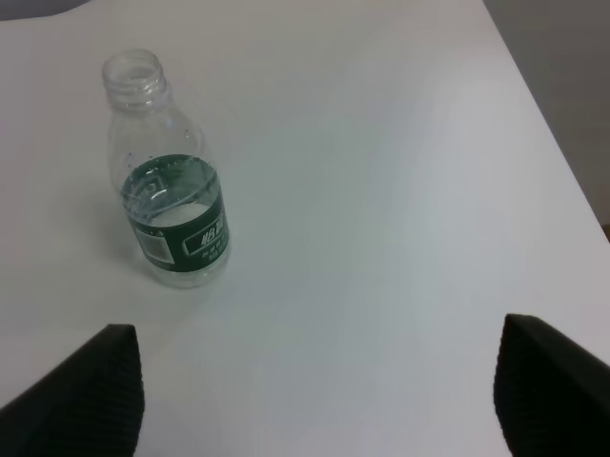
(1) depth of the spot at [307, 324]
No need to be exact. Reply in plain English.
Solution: The camera's distance to the spot at [307, 324] comes out to 0.37m.
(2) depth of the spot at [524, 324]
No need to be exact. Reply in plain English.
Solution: The camera's distance to the spot at [524, 324] comes out to 0.11m.
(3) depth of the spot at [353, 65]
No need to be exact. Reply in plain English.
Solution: The camera's distance to the spot at [353, 65] comes out to 0.53m.
